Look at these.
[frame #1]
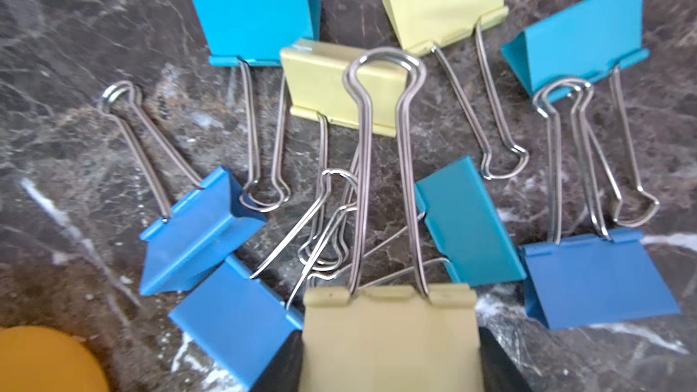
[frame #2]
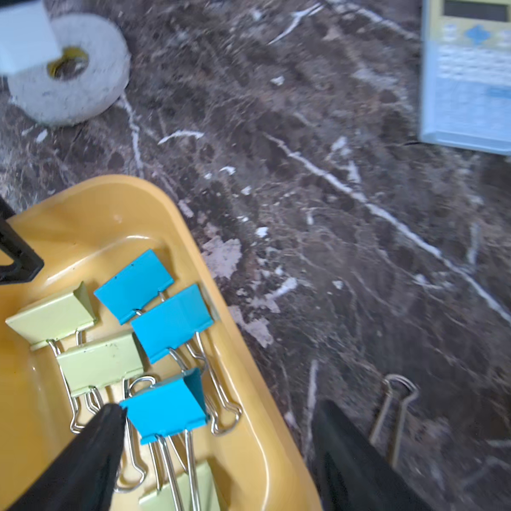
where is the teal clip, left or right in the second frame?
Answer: left
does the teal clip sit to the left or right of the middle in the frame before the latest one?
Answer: right
